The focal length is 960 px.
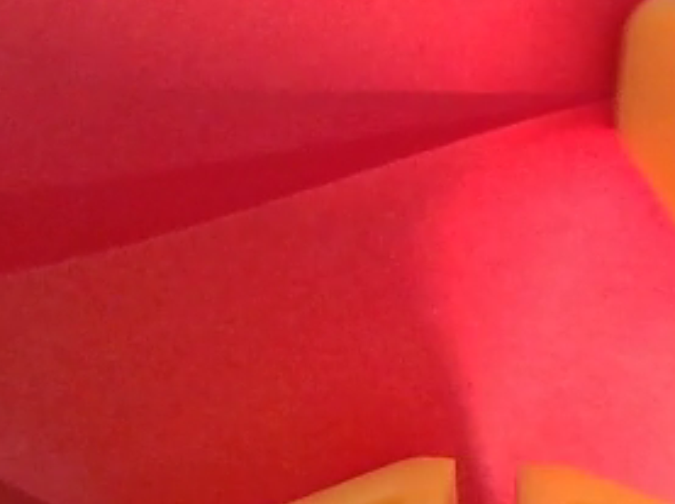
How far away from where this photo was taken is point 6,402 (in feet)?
0.263

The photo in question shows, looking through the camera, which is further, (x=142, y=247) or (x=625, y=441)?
(x=625, y=441)

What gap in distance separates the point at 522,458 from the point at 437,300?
0.073 feet

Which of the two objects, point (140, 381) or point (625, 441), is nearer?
point (140, 381)

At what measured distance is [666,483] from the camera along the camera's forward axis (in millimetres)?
112

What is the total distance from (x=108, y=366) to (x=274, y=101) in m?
0.025

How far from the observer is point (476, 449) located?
0.099 m

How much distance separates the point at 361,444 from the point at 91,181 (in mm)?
36

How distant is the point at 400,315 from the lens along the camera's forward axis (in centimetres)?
9.1

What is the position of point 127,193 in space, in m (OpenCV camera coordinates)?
(-0.016, -0.005, 0.078)

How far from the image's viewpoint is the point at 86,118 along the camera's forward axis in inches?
2.98

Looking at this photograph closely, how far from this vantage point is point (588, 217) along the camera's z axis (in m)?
0.096

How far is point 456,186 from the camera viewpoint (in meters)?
0.089

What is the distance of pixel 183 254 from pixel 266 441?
20mm

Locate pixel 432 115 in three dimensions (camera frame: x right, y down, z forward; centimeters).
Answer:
(0.9, -1.2, 8.6)

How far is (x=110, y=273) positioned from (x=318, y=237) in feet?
0.057

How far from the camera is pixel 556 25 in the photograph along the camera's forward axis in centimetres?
9.0

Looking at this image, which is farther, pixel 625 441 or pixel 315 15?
pixel 625 441

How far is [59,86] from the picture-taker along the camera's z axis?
74 mm

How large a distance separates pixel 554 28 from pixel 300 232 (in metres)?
0.031

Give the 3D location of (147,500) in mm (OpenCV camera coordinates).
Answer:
(-16, 21, 86)
